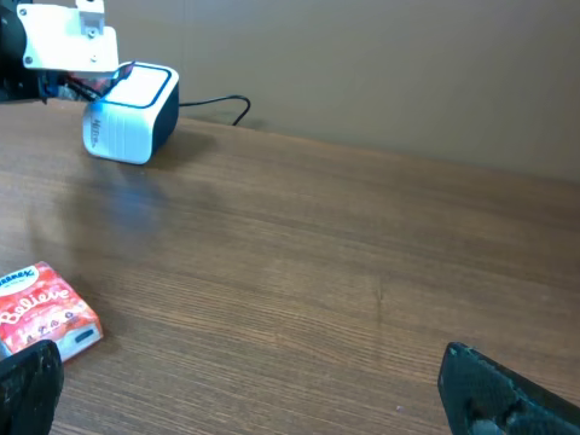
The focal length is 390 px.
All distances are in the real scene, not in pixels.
What is the Euclidean distance between pixel (x=489, y=251) and pixel (x=425, y=384)? Round it. Tell me briefly.
Best guess: 20 cm.
Given pixel (x=558, y=399) and pixel (x=425, y=384), return the one closer to the camera. Tell me briefly.
Pixel (x=558, y=399) is in front.
How much farther from the camera is pixel (x=489, y=251) than pixel (x=283, y=274)? Round it. Tell me briefly.
8 cm farther.
Please tell me the depth of pixel (x=469, y=366) as seen from the camera. Round it. Tell me briefly.
Close to 9 cm.
Pixel (x=498, y=184) vs pixel (x=261, y=341), which is nearer the lens? Tell me briefly.
Pixel (x=261, y=341) is nearer.
What distance separates pixel (x=558, y=399) from pixel (x=283, y=274)? Round it. Tell me briefly.
Looks like 28 cm.
